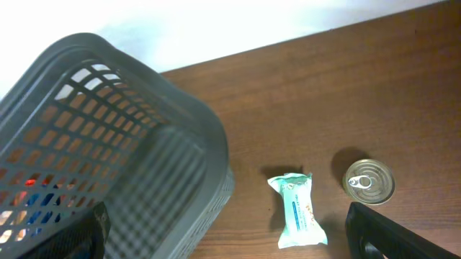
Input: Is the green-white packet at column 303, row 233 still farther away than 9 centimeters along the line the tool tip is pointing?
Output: yes
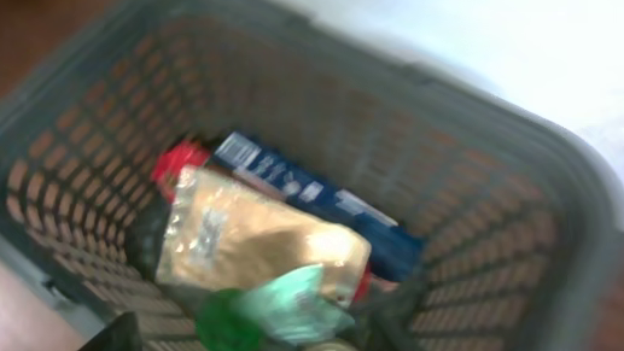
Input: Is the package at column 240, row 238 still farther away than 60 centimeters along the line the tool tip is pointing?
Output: no
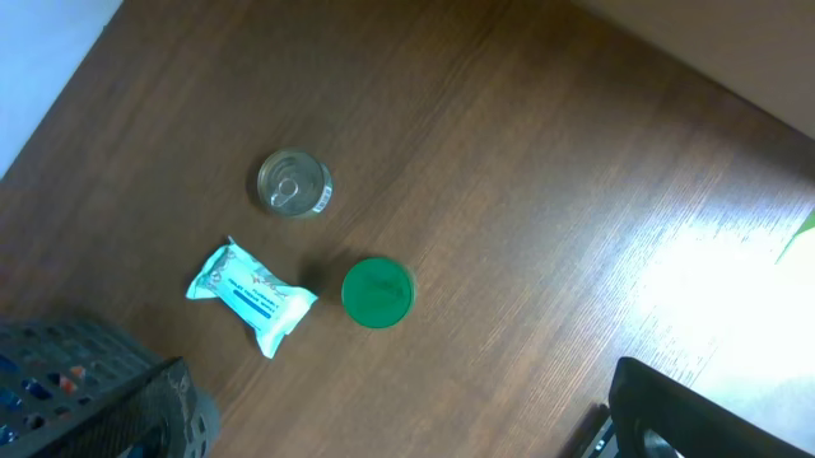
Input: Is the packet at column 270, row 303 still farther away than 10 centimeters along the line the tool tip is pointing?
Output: yes
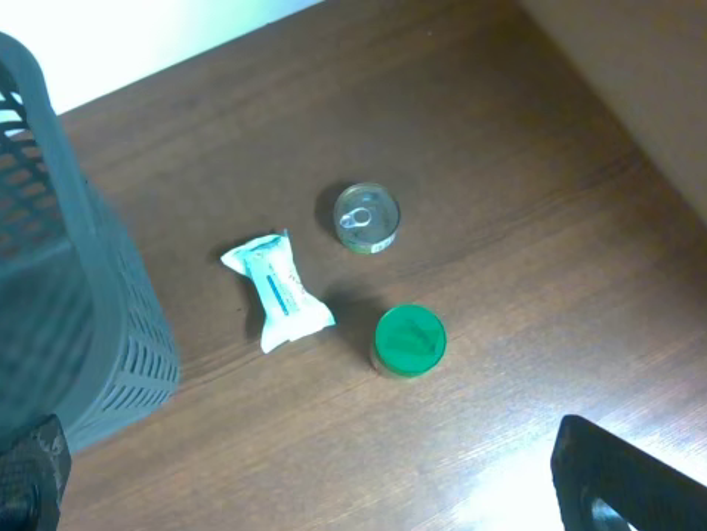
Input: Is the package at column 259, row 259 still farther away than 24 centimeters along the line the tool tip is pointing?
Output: yes
